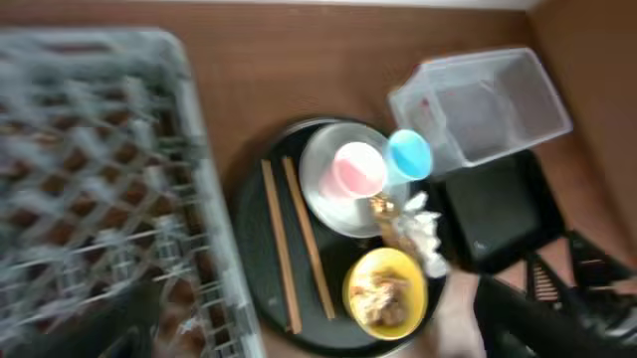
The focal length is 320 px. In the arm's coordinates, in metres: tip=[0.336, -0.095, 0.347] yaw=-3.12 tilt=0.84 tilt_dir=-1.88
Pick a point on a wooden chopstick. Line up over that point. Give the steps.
Wooden chopstick: pixel (269, 178)
Going straight down, the gripper lands at: (221, 289)
Error right in the image ≈ 0.053 m
Error up in the image ≈ 0.155 m
Image right, in the arm's axes = (cos(yaw), sin(yaw)) = (cos(-3.12), sin(-3.12)) = (-1.000, -0.022)
Image up, in the arm's axes = (-sin(yaw), cos(yaw)) = (0.022, -1.000)
Move = error right × image right + error up × image up = 0.053 × (-1.000, -0.022) + 0.155 × (0.022, -1.000) = (-0.050, -0.156) m
Goal = tip + move = (0.336, -0.095) + (-0.050, -0.156) = (0.286, -0.251) m
Distance to move = √((-0.050)² + (-0.156)²) = 0.164 m
Lined up to begin with (within 0.02 m)? 0.164 ≥ 0.02, so no
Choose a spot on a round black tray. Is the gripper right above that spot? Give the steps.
Round black tray: pixel (334, 337)
Going straight down, the gripper lands at: (221, 289)
Error right in the image ≈ 0.162 m
Error up in the image ≈ -0.062 m
Image right, in the arm's axes = (cos(yaw), sin(yaw)) = (cos(-3.12), sin(-3.12)) = (-1.000, -0.022)
Image up, in the arm's axes = (-sin(yaw), cos(yaw)) = (0.022, -1.000)
Move = error right × image right + error up × image up = 0.162 × (-1.000, -0.022) + (-0.062) × (0.022, -1.000) = (-0.163, 0.058) m
Goal = tip + move = (0.336, -0.095) + (-0.163, 0.058) = (0.173, -0.037) m
Distance to move = √((-0.163)² + 0.058²) = 0.173 m
Lined up (within 0.02 m)? 0.173 ≥ 0.02, so no
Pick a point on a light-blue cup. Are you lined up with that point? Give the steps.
Light-blue cup: pixel (408, 150)
Going straight down, the gripper lands at: (221, 289)
Error right in the image ≈ 0.256 m
Error up in the image ≈ 0.208 m
Image right, in the arm's axes = (cos(yaw), sin(yaw)) = (cos(-3.12), sin(-3.12)) = (-1.000, -0.022)
Image up, in the arm's axes = (-sin(yaw), cos(yaw)) = (0.022, -1.000)
Move = error right × image right + error up × image up = 0.256 × (-1.000, -0.022) + 0.208 × (0.022, -1.000) = (-0.251, -0.214) m
Goal = tip + move = (0.336, -0.095) + (-0.251, -0.214) = (0.085, -0.309) m
Distance to move = √((-0.251)² + (-0.214)²) = 0.330 m
Lined up (within 0.02 m)? 0.330 ≥ 0.02, so no
